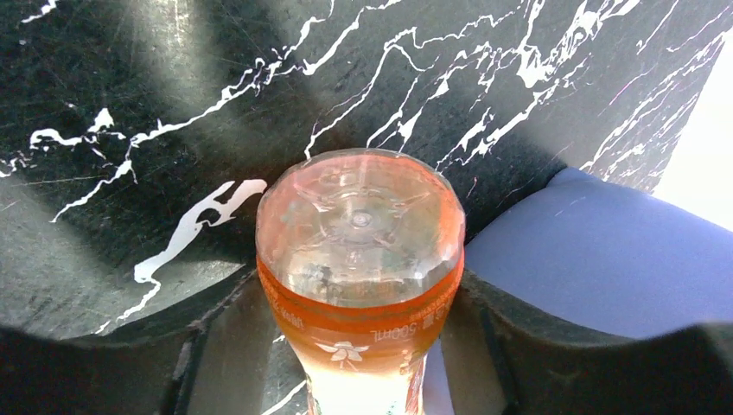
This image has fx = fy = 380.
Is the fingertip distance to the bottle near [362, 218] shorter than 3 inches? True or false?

True

